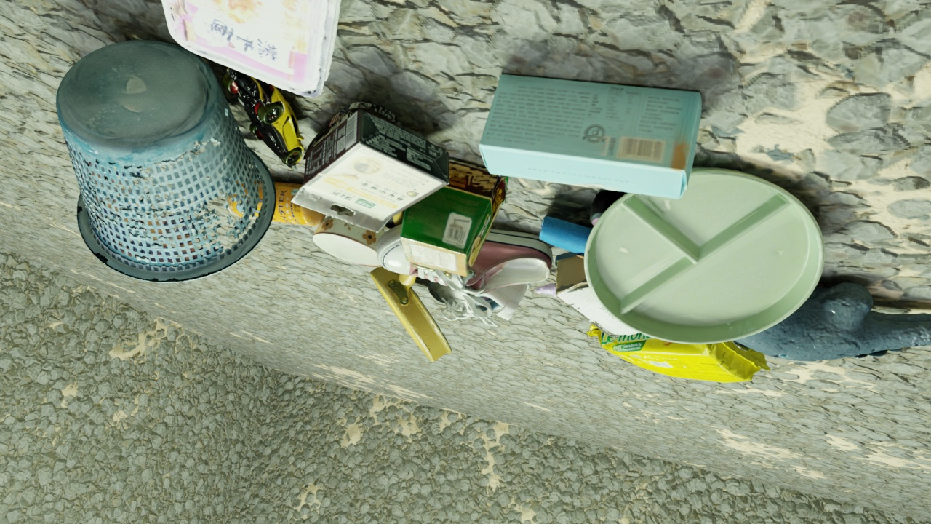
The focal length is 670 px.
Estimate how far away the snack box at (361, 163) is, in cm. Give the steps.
Opposite edges: (311, 144), (437, 190)
Actual span ≈ 13.9 cm
Span in pixels = √((437 - 311)² + (190 - 144)²) = 134 px
Depth = focal length × actual span / span in pixels = 670 × 13.9 / 134 = 69.5 cm
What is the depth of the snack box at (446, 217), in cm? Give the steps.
Opposite edges: (473, 163), (423, 267)
Actual span ≈ 13.5 cm
Span in pixels = √((473 - 423)² + (267 - 163)²) = 115 px
Depth = focal length × actual span / span in pixels = 670 × 13.5 / 115 = 78.7 cm
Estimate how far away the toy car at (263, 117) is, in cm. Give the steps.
Opposite edges: (232, 69), (291, 166)
Actual span ≈ 12.3 cm
Span in pixels = √((291 - 232)² + (166 - 69)²) = 114 px
Depth = focal length × actual span / span in pixels = 670 × 12.3 / 114 = 72.3 cm
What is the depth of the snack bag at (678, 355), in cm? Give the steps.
Opposite edges: (587, 334), (765, 357)
Actual span ≈ 28.6 cm
Span in pixels = √((765 - 587)² + (357 - 334)²) = 179 px
Depth = focal length × actual span / span in pixels = 670 × 28.6 / 179 = 107.1 cm
